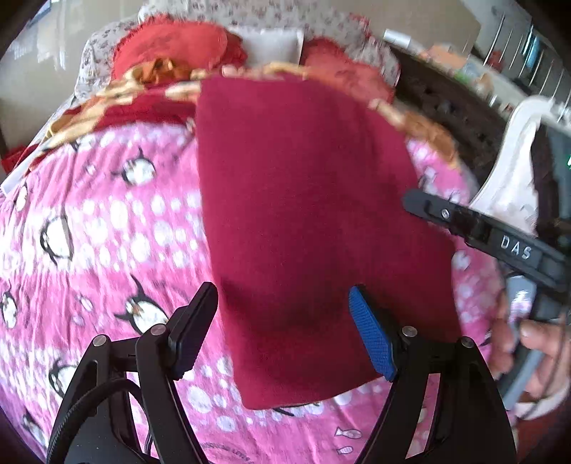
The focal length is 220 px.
Input: Please report the distance between the lens and the spot at [245, 260]. Answer in inches. No need to be exact.
Output: 5 inches
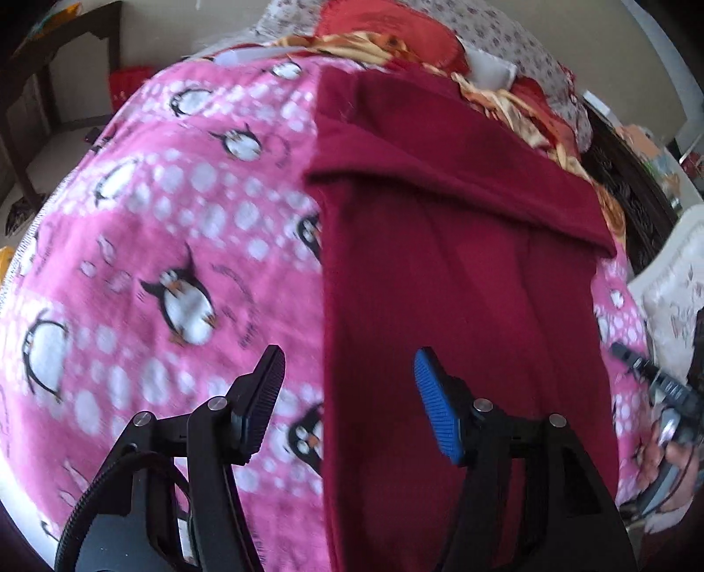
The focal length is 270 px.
Input: Please report the distance between the lens and the spot at [454, 257]. Answer in inches. No need to be exact.
Output: 8 inches
